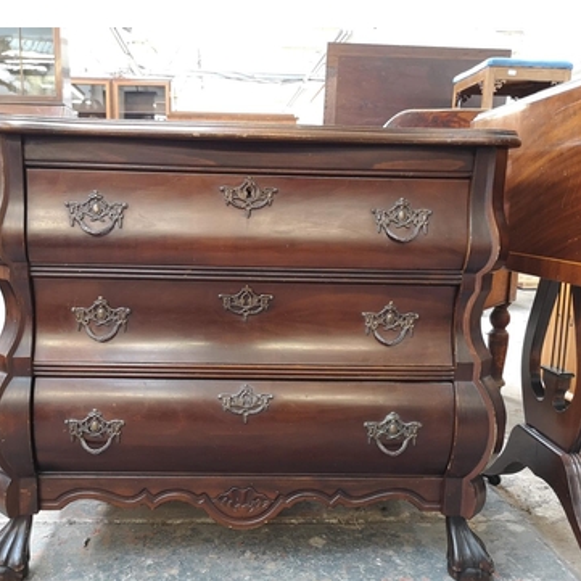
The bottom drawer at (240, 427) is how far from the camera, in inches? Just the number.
53.4
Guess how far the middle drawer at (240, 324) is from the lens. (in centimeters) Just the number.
136.0
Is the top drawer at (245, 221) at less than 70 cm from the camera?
No
